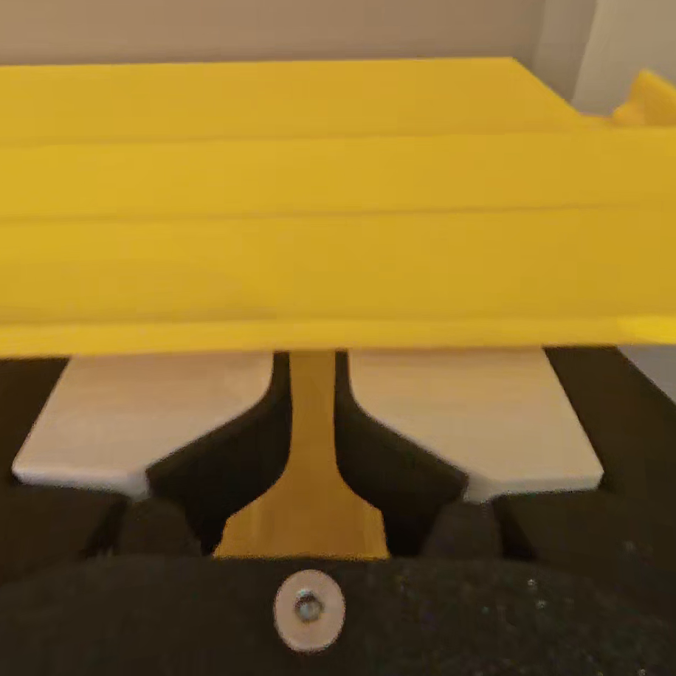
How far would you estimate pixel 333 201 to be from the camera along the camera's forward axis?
8.1cm

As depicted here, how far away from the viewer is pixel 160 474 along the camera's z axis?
6.8 cm

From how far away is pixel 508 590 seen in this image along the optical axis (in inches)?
2.26

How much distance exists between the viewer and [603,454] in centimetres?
7.2

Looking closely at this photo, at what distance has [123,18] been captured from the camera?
12.7 cm

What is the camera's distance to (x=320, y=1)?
126 millimetres

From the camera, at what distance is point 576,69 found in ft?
0.468

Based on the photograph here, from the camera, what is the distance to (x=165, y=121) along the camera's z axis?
106 millimetres
